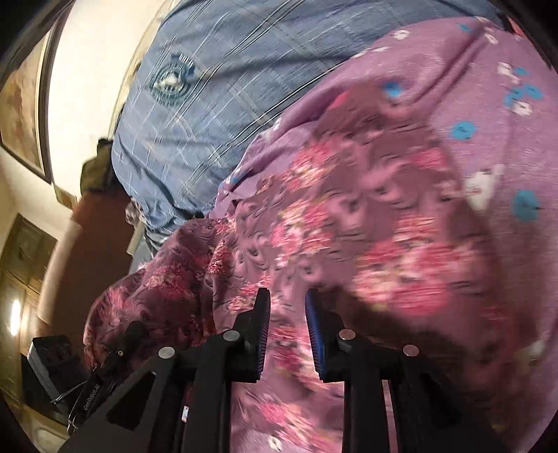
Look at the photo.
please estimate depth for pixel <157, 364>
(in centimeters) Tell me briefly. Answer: 5.7 cm or so.
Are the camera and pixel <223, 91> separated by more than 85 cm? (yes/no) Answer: no
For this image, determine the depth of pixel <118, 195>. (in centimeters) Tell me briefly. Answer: 76.4 cm, roughly.
